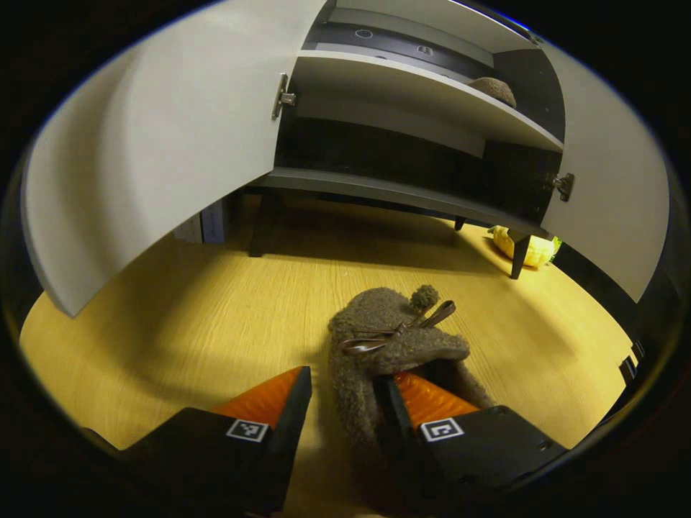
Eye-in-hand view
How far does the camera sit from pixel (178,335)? 16.6 cm.
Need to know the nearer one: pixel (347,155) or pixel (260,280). Pixel (260,280).
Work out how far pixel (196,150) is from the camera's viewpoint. 8.4 cm.
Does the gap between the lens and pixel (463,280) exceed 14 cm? Yes.
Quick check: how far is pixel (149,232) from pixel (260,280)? 20.9 cm.
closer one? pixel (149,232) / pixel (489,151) Pixel (149,232).
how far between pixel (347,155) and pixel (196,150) 47.1 cm.
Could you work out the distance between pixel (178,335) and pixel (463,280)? 40.0 cm.
